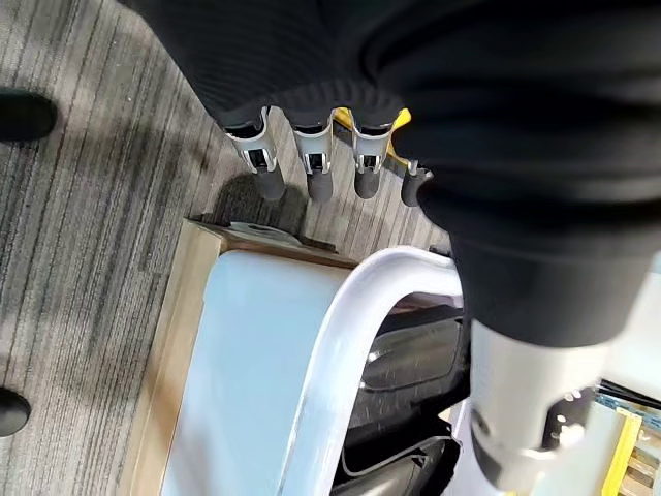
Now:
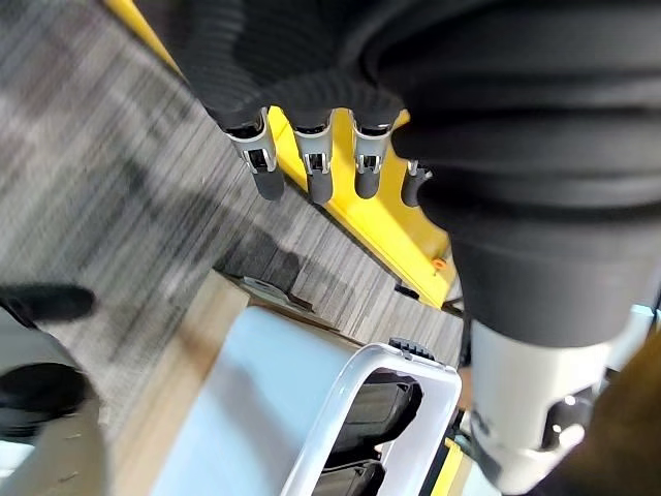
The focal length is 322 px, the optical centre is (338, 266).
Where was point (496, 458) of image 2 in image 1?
on the gripper
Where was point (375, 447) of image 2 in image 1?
[439, 416]
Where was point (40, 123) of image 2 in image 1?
out of view
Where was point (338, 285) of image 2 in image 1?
[362, 217]
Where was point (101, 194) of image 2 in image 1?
out of view
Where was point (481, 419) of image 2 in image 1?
on the gripper
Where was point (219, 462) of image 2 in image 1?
[211, 470]
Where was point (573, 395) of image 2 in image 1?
on the gripper
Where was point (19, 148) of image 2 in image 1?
out of view
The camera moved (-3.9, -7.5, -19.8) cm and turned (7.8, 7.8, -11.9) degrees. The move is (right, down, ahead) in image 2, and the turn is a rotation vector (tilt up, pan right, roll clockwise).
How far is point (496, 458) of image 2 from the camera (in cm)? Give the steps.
In image 1: it moves with the camera, so can't triangulate
Estimated depth ~ 8.4 cm
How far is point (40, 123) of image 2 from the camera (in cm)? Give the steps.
In image 1: out of view, so can't triangulate
Estimated depth ~ 48.5 cm
